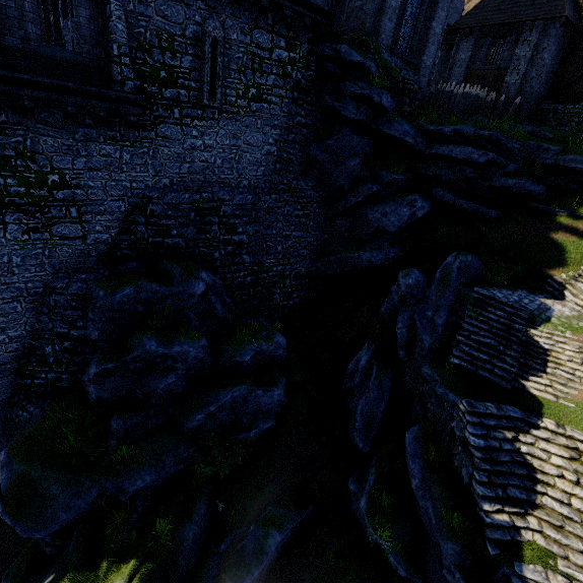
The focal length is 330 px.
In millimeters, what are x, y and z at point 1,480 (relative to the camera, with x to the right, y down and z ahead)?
(-8976, 5837, 10231)

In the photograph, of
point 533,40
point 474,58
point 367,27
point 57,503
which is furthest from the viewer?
point 474,58

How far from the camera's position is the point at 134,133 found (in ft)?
35.9

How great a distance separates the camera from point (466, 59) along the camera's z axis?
21985 mm

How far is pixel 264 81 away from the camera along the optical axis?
1297 cm

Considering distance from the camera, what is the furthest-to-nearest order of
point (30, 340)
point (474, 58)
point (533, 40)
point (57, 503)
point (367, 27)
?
point (474, 58)
point (533, 40)
point (367, 27)
point (30, 340)
point (57, 503)

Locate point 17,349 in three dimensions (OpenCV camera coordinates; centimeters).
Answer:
(-1007, 212, 1201)

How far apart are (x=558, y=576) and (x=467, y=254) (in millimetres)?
11297

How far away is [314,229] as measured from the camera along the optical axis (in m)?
17.4

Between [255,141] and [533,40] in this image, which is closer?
[255,141]

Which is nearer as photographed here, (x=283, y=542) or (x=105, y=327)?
(x=105, y=327)

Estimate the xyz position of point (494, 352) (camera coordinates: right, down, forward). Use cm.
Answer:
(788, 237, 1274)

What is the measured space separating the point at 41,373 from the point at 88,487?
15.6 ft

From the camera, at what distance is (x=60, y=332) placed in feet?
39.7

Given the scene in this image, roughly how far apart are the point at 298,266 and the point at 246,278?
10.6 feet

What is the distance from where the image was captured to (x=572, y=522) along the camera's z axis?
945cm

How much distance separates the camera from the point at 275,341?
561 inches

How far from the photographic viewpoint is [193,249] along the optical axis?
1380 centimetres

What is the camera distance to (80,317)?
1204 cm

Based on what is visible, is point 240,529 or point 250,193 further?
point 250,193

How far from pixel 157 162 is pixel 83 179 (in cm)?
254

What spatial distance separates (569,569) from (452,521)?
287cm

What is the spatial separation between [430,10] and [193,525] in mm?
25143
